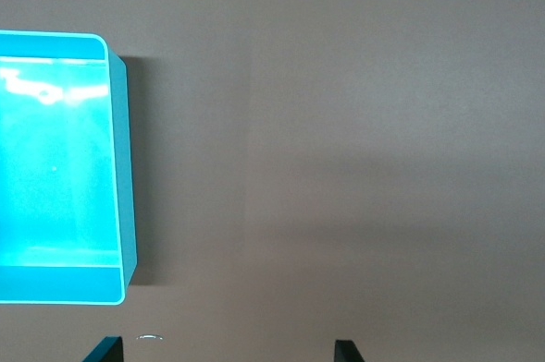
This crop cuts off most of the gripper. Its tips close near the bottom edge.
What is the depth gap between the gripper fingertips and the turquoise bin located at [119, 175], along the approach direction only? (Unit: mm) Answer in JSON.
Answer: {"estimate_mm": 308}
How should I move — left/right, up/down — so the gripper aims at the turquoise bin located at [119, 175]? (Unit: mm) Answer in JSON. Positive means left and up.
Answer: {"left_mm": 161, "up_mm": 99}
